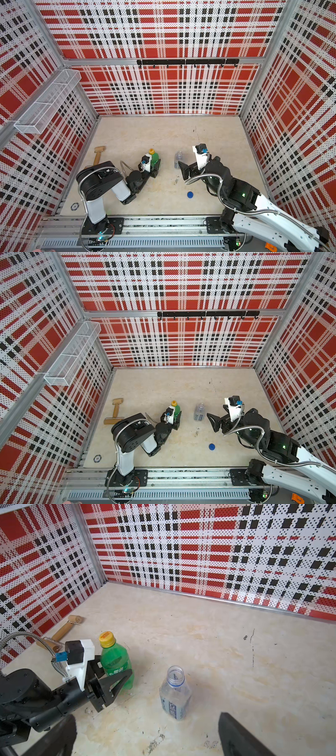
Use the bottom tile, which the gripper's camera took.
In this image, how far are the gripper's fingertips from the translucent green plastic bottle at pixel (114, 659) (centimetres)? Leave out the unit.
27.8
